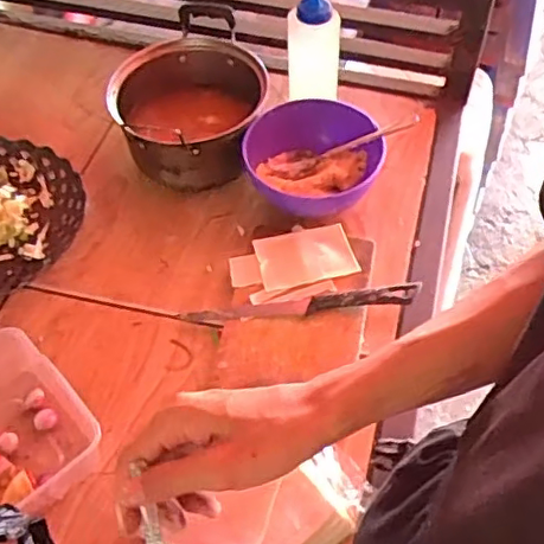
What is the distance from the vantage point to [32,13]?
97.9 centimetres

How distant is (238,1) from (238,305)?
411mm

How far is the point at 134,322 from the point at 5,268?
0.524 feet

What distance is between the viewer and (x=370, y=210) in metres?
0.79

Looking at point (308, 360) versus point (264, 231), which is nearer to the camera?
point (308, 360)

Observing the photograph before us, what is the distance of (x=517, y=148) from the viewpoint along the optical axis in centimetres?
209.6

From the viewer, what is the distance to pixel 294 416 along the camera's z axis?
0.41 m

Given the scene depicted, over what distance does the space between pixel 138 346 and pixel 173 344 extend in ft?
0.11

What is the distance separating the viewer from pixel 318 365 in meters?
0.64

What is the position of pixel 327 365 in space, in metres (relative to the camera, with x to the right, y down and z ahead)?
(0.053, 0.088, 0.645)

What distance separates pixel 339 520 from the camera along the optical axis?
1.814ft

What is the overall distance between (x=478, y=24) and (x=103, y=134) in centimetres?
47.9

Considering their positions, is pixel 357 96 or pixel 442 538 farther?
pixel 357 96

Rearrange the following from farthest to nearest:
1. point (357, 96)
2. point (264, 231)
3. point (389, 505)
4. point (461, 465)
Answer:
1. point (357, 96)
2. point (264, 231)
3. point (389, 505)
4. point (461, 465)

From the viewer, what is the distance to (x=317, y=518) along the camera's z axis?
0.54 metres

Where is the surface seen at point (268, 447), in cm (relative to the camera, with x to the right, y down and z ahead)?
(-0.2, 10.3, 40.6)

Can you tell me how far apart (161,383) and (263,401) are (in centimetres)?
25.4

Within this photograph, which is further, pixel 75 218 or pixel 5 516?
pixel 75 218

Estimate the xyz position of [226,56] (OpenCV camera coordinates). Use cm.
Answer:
(-5.3, -25.8, 81.7)

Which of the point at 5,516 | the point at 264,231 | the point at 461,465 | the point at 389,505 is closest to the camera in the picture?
the point at 461,465

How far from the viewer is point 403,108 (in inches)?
34.70

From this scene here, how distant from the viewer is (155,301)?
0.72m

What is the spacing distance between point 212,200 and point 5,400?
29.7 cm
